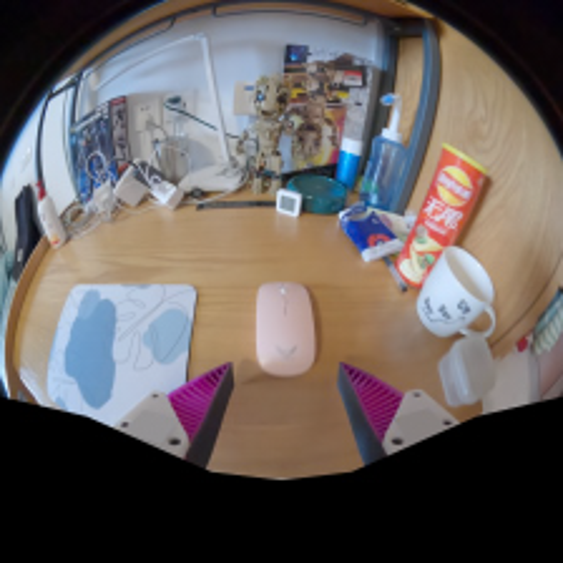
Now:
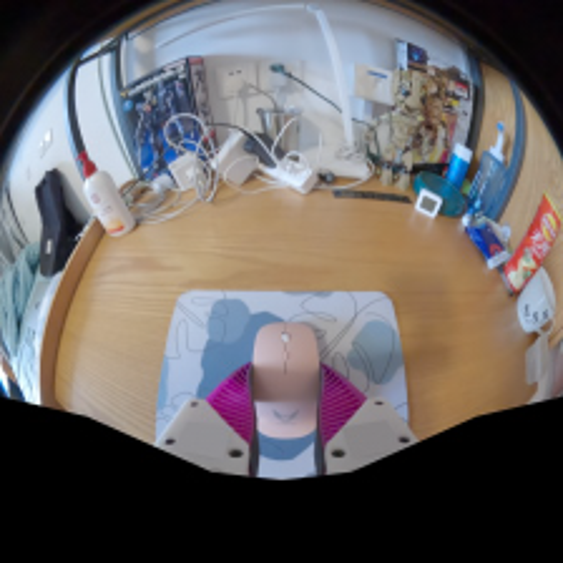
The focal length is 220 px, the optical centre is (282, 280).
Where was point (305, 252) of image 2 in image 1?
[148, 256]
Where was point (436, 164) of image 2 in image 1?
[324, 166]
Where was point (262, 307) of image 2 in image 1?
[106, 295]
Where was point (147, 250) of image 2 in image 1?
[67, 258]
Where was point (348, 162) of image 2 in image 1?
[222, 177]
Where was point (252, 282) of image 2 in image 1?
[108, 279]
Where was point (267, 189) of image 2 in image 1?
[149, 208]
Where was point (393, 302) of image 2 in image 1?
[196, 294]
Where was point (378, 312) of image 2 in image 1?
[180, 302]
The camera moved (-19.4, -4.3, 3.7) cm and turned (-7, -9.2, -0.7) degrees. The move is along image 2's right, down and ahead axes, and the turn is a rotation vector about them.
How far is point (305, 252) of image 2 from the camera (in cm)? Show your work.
Same point in image 1: (148, 256)
Lens distortion: too large to triangulate
Depth ≈ 28.9 cm
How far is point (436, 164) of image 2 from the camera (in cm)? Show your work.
Same point in image 1: (324, 166)
Lens distortion: too large to triangulate
Depth ≈ 36.8 cm
